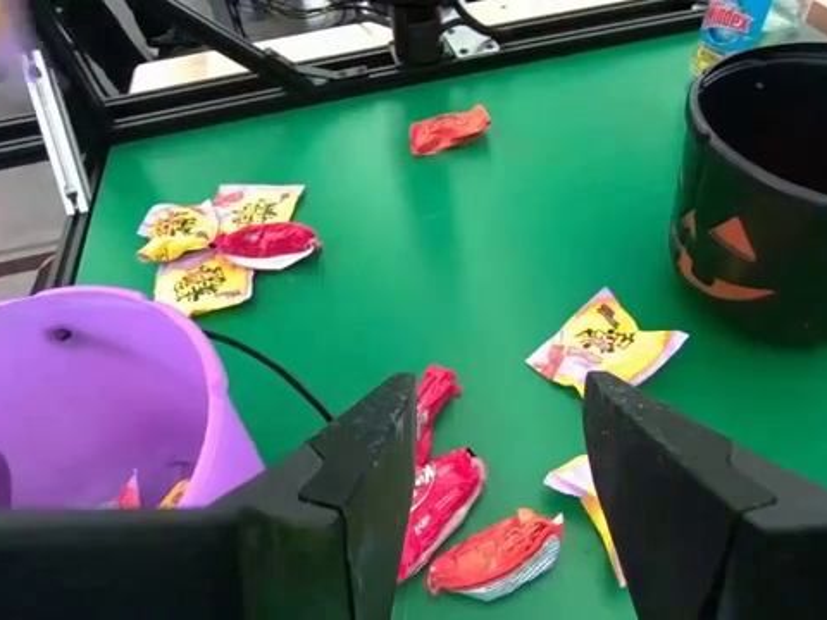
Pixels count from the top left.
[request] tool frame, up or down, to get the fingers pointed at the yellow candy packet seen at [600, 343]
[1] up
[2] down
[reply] 2
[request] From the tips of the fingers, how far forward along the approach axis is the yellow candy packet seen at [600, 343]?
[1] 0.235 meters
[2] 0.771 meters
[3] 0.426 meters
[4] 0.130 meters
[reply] 1
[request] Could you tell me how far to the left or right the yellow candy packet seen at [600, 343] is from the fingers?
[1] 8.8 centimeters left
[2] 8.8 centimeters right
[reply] 2
